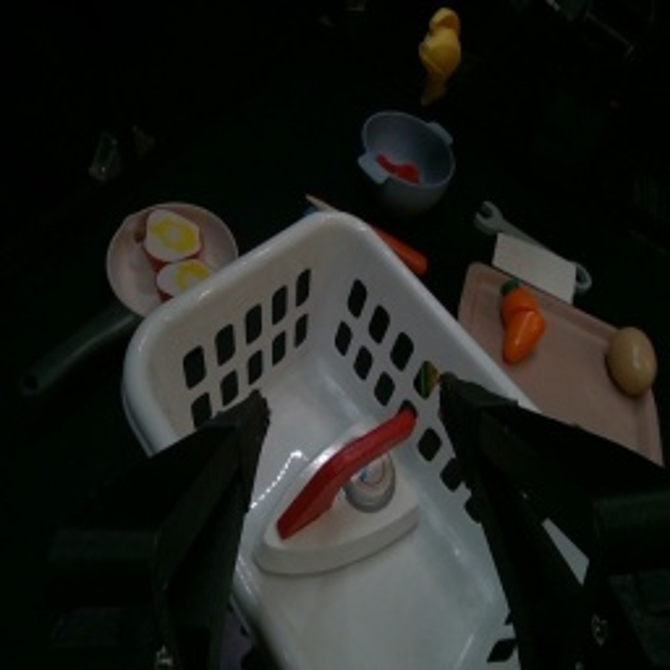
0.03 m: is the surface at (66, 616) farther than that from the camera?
Yes

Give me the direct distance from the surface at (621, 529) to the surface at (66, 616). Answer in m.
~0.097 m

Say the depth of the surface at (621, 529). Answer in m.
~0.072 m

